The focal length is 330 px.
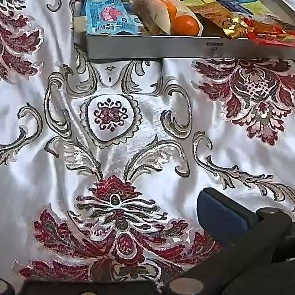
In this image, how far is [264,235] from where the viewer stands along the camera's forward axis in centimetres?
8.7

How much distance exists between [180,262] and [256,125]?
0.684ft

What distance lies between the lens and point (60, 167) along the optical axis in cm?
29.0

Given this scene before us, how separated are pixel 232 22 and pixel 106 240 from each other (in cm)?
32.5

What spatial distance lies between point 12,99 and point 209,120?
213 mm

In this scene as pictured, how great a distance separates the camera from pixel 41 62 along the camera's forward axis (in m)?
0.351

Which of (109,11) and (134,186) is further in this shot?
(109,11)

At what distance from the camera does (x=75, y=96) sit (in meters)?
0.372

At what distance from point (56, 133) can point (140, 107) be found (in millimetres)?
93

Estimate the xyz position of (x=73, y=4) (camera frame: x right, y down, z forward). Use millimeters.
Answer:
(-99, -198, 426)

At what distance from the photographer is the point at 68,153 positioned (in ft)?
1.000

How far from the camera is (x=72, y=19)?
0.412 m

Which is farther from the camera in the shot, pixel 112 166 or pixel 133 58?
pixel 133 58

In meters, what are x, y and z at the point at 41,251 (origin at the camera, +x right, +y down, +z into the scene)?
(-0.069, 0.072, 0.212)

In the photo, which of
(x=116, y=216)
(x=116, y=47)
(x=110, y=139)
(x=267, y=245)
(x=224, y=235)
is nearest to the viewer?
(x=267, y=245)

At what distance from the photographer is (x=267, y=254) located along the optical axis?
0.081 meters

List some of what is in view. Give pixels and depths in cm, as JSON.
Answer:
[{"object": "shallow grey metal tray", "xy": [201, 51], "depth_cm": 42.1}, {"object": "small orange fruit", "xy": [187, 25], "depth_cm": 39.9}, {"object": "gold packet", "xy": [224, 19], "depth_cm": 42.2}, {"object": "light-blue packet", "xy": [111, 17], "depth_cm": 40.4}, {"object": "long white-and-orange wrapper", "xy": [160, 2], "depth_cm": 41.4}, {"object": "red packet", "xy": [282, 35], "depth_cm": 41.1}]

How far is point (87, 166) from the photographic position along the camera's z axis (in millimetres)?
301
